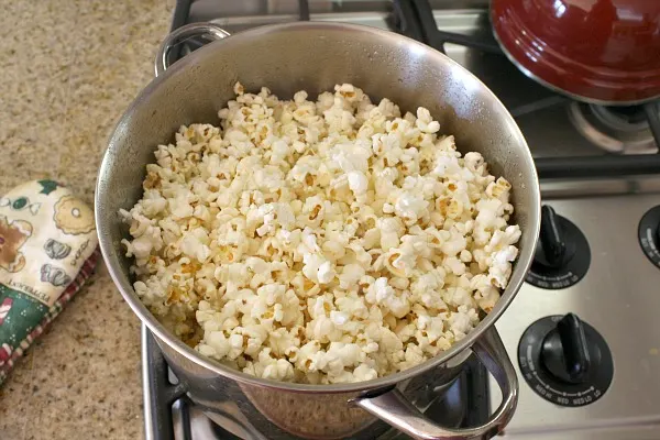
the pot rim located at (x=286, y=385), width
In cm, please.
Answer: Roughly 25.3 cm
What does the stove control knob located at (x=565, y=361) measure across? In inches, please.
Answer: Roughly 2.6 in
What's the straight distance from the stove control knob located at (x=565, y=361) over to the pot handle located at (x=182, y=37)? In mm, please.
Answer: Roughly 344 mm
